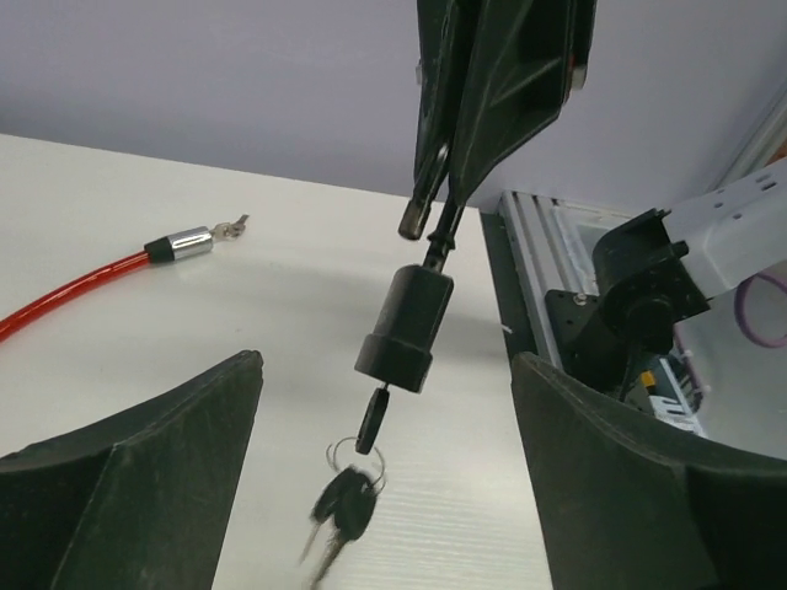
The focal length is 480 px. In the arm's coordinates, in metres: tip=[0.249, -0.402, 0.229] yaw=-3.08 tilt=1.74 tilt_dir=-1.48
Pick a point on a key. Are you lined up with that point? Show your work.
Key: pixel (353, 513)
Going straight down, the gripper lands at: (358, 474)
Offset right in the image ≈ -0.001 m
Offset up in the image ≈ -0.013 m
Image right, in the arm's axes = (cos(yaw), sin(yaw)) = (cos(-3.08), sin(-3.08)) = (-0.998, -0.062)
Image up, in the arm's axes = (-sin(yaw), cos(yaw)) = (0.062, -0.998)
Move = offset right × image right + offset up × image up = -0.001 × (-0.998, -0.062) + (-0.013) × (0.062, -0.998) = (0.000, 0.013) m
New position = tip + move = (0.249, -0.402) + (0.000, 0.013) = (0.249, -0.389) m
Length of the move = √(0.000² + 0.013²) = 0.013 m
Lined up (within 0.02 m)? 0.013 < 0.02, so yes
